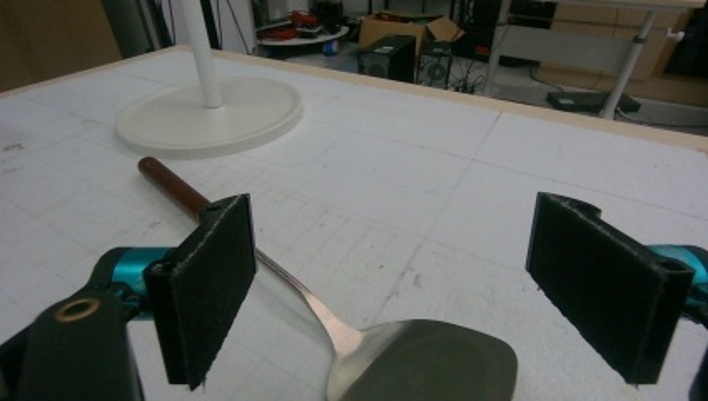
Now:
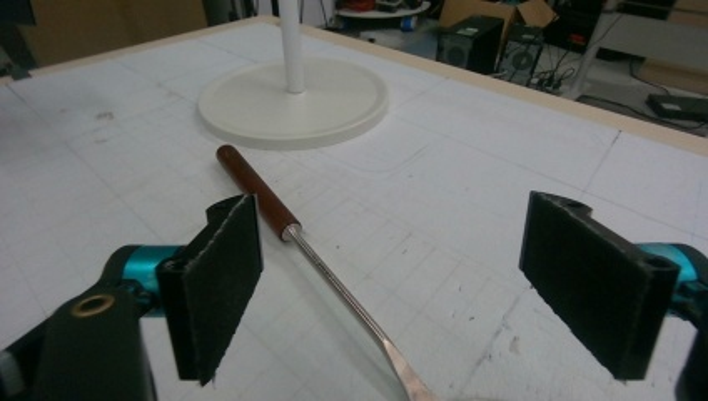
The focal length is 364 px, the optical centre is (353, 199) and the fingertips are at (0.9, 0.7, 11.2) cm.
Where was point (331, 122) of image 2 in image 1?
[249, 129]
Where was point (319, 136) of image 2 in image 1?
[239, 141]
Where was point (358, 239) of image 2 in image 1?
[279, 221]
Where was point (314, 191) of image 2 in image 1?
[237, 188]
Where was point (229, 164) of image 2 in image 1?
[152, 174]
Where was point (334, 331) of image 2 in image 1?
[261, 295]
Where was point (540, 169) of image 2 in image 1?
[436, 147]
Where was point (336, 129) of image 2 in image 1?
[254, 134]
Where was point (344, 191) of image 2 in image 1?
[265, 184]
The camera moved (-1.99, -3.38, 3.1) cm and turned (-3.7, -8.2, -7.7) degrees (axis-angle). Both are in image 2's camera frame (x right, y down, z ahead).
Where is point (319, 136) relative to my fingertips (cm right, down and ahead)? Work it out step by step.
Same point in image 1: (239, 141)
Lens distortion: small
With the camera's turn undone = (239, 141) rotated by (3.7, 8.2, 7.7) degrees = (303, 108)
Parallax in y = 108 − 136 = -28 px
Pixels from centre = 108 − 199 = -91 px
Depth = (focal length × move down − pixels from centre × move ahead) / parallax = (364 × (-3.38) − (-91) × 3.1) / (-28) = (-1230.32 − (-282.1)) / (-28) = -948.22 / (-28) = 33.9 cm
Right of the camera = (x − centre x) × depth / focal length = (319 − 353) × 33.9 / 364 = -3.2 cm
Down from the camera = (y − centre y) × depth / focal length = (136 − 199) × 33.9 / 364 = -5.9 cm
Offset = (right, down, depth) − fingertips = (-3.2, -5.9, 33.9) − (0.9, 0.7, 11.2) = (-4.1, -6.6, 22.7) cm
If I closed now, would that point be between the fingertips? no
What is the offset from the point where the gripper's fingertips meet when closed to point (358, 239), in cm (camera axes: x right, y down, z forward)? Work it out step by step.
Same point in image 1: (279, 221)
Lens distortion: small
With the camera's turn undone = (279, 221) rotated by (3.7, 8.2, 7.7) degrees = (331, 191)
Parallax in y = 191 − 239 = -48 px
Pixels from centre = 191 − 199 = -8 px
Depth = (focal length × move down − pixels from centre × move ahead) / parallax = (364 × (-3.38) − (-8) × 3.1) / (-48) = (-1230.32 − (-24.8)) / (-48) = -1205.52 / (-48) = 25.1 cm
Right of the camera = (x − centre x) × depth / focal length = (358 − 353) × 25.1 / 364 = 0.3 cm
Down from the camera = (y − centre y) × depth / focal length = (239 − 199) × 25.1 / 364 = 2.8 cm
Offset = (right, down, depth) − fingertips = (0.3, 2.8, 25.1) − (0.9, 0.7, 11.2) = (-0.6, 2.1, 13.9) cm
If I closed now, would that point be between the fingertips? no
